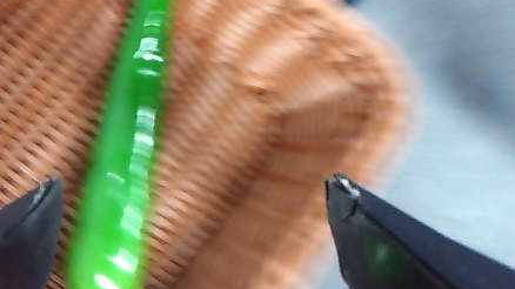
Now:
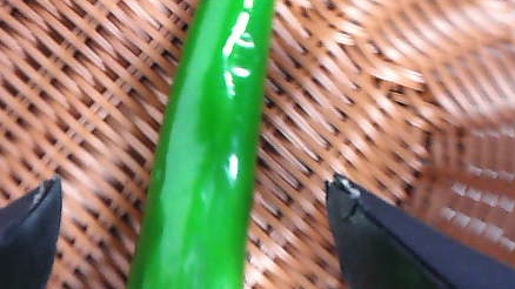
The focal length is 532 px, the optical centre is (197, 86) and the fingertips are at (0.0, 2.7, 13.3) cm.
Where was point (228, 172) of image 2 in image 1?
[145, 135]
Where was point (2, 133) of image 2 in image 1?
[0, 118]
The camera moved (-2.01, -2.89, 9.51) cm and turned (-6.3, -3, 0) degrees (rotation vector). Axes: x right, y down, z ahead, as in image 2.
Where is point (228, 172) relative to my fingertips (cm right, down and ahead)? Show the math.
Same point in image 1: (145, 135)
Lens distortion: small
With the camera's turn undone = (145, 135) rotated by (6.3, 3, 0) degrees = (173, 76)
Shift in y = 76 − 172 = -96 px
Pixels from centre = 76 − 86 = -10 px
Depth = (focal length × move down − pixels from centre × move ahead) / shift = (532 × (-2.89) − (-10) × 9.51) / (-96) = (-1537.48 − (-95.1)) / (-96) = -1442.38 / (-96) = 15.0 cm
Right of the camera = (x − centre x) × depth / focal length = (228 − 197) × 15.0 / 532 = 0.9 cm
Down from the camera = (y − centre y) × depth / focal length = (172 − 86) × 15.0 / 532 = 2.4 cm
From the fingertips = (right, down, depth) − fingertips = (0.9, 2.4, 15.0) − (0.0, 2.7, 13.3) = (0.9, -0.3, 1.7) cm
If I closed now, would that point be between the fingertips? no
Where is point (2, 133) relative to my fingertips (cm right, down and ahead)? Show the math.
Same point in image 1: (0, 118)
Lens distortion: small
With the camera's turn undone = (0, 118) rotated by (6.3, 3, 0) degrees = (31, 59)
Shift in y = 59 − 133 = -74 px
Pixels from centre = 59 − 86 = -27 px
Depth = (focal length × move down − pixels from centre × move ahead) / shift = (532 × (-2.89) − (-27) × 9.51) / (-74) = (-1537.48 − (-256.77)) / (-74) = -1280.71 / (-74) = 17.3 cm
Right of the camera = (x − centre x) × depth / focal length = (2 − 197) × 17.3 / 532 = -6.3 cm
Down from the camera = (y − centre y) × depth / focal length = (133 − 86) × 17.3 / 532 = 1.5 cm
From the fingertips = (right, down, depth) − fingertips = (-6.3, 1.5, 17.3) − (0.0, 2.7, 13.3) = (-6.3, -1.2, 4.0) cm
If I closed now, would that point be between the fingertips? no
